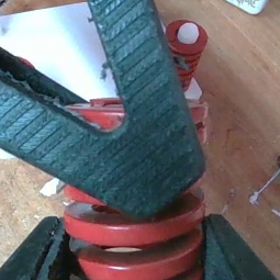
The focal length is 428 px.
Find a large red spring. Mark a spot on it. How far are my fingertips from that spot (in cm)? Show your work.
Where the fingertips would meet: pixel (136, 236), depth ≈ 9.6 cm
Large red spring: pixel (134, 261), depth ≈ 7.7 cm
Forward = object depth − fingertip depth = 7.7 − 9.6 = -1.9 cm
Right of the fingertips ≈ -0.1 cm
Down from the fingertips ≈ -0.2 cm
Distance = √(forward² + right² + down²) = √((-1.9)² + (-0.1)² + (-0.2)²) = 1.9 cm
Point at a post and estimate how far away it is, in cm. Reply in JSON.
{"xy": [185, 46], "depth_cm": 29.0}
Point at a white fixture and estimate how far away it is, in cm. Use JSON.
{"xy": [59, 46], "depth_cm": 34.2}
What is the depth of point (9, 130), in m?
0.07
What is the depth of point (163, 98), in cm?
6.8
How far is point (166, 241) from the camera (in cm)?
8.1
